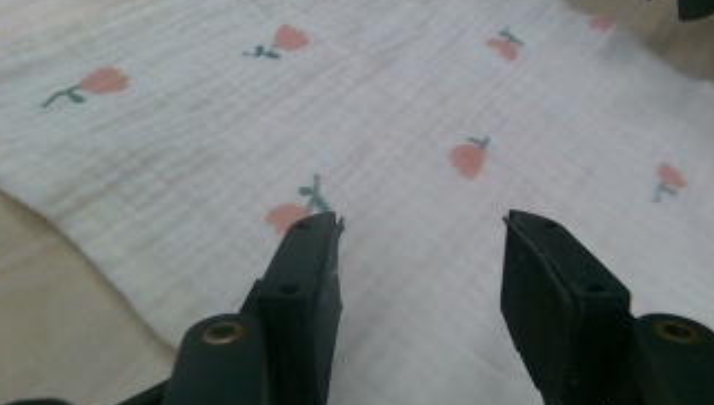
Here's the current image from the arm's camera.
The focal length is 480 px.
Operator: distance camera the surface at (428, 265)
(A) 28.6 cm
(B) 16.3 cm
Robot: B
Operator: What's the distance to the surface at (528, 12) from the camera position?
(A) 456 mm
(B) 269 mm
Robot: B
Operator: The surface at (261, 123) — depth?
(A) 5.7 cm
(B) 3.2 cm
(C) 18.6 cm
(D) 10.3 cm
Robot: C
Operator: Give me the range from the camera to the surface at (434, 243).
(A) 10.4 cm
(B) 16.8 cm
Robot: B
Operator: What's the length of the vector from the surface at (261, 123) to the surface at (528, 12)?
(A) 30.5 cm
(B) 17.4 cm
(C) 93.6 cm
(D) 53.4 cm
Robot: B
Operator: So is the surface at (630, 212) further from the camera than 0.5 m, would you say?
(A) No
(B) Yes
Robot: A
